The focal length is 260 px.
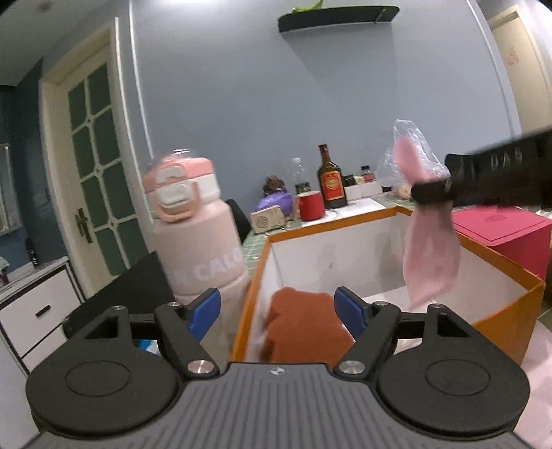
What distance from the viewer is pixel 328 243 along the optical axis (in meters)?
0.394

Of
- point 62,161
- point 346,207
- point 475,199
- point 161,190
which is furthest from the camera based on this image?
point 62,161

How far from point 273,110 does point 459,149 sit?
3.099 ft

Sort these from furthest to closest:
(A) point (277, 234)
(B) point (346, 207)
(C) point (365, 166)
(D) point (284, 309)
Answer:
(C) point (365, 166) > (B) point (346, 207) > (A) point (277, 234) > (D) point (284, 309)

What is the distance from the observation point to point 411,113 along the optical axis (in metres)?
1.008

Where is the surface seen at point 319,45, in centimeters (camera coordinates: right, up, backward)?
(19.2, 84.4, -95.3)

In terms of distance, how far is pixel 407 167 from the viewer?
0.187 meters

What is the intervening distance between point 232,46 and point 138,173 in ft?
2.513

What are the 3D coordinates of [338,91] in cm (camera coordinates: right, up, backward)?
(27.3, 61.5, -100.9)

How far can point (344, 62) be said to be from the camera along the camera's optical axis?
0.969 m

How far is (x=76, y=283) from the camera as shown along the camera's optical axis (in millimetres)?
1307

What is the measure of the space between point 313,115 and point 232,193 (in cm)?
50.4

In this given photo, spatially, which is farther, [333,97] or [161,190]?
[333,97]

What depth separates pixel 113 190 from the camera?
129.9 centimetres

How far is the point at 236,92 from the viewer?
103.3 centimetres

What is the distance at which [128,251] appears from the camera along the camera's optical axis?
4.574ft

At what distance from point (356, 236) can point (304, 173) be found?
0.695 metres

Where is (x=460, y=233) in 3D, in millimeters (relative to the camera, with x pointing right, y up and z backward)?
(173, -3, -201)

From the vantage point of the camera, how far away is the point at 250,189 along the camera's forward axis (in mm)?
1143

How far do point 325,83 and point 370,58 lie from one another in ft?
0.885

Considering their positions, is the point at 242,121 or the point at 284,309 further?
the point at 242,121

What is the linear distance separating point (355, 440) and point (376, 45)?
135.9 centimetres

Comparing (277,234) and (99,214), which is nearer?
(277,234)
